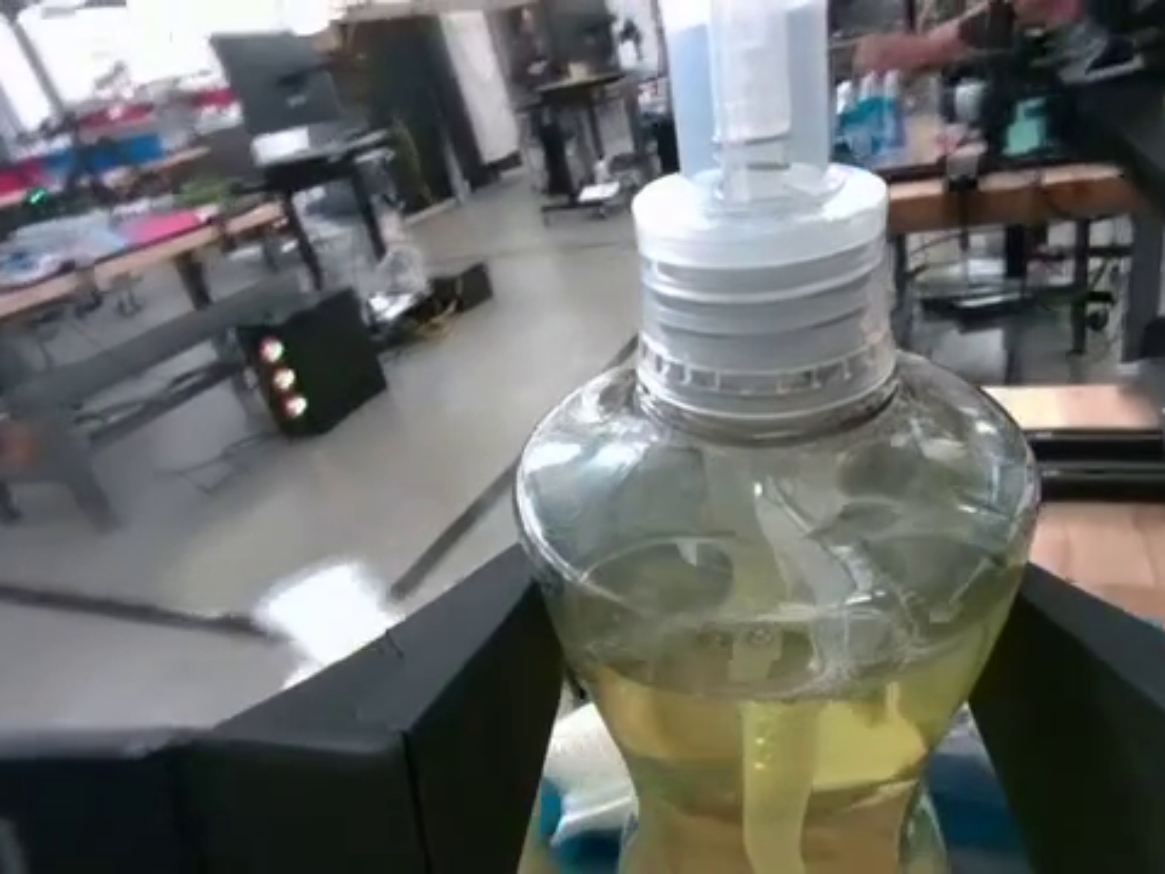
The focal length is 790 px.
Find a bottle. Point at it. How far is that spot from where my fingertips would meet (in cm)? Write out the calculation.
Where the fingertips would meet: at (775, 580), depth ~ 11.0 cm
Bottle: at (775, 489), depth ~ 8.3 cm
Forward = object depth - fingertip depth = 8.3 - 11.0 = -2.7 cm
Right of the fingertips ~ -0.2 cm
Down from the fingertips ~ -1.4 cm
Total distance = sqrt(forward**2 + right**2 + down**2) = sqrt((-2.7)**2 + (-0.2)**2 + (-1.4)**2) = 3.0 cm
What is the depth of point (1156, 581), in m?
0.477
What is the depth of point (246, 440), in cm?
340.3
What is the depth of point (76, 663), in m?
2.182
